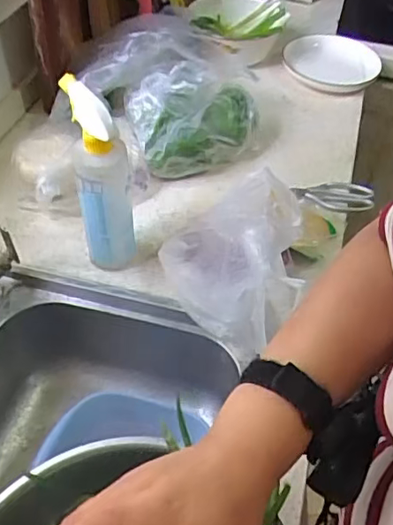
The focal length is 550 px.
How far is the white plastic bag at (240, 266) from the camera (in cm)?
69.3
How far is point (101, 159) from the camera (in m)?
0.651
